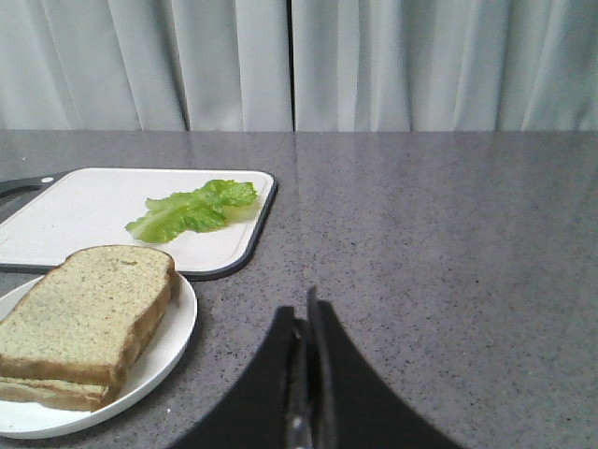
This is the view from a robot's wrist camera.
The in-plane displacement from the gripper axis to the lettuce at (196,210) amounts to 12.0 cm to the left and 11.1 cm down.
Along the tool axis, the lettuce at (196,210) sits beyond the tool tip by 39.6 cm.
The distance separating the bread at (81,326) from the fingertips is 27.9 cm.
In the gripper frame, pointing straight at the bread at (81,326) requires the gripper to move down.
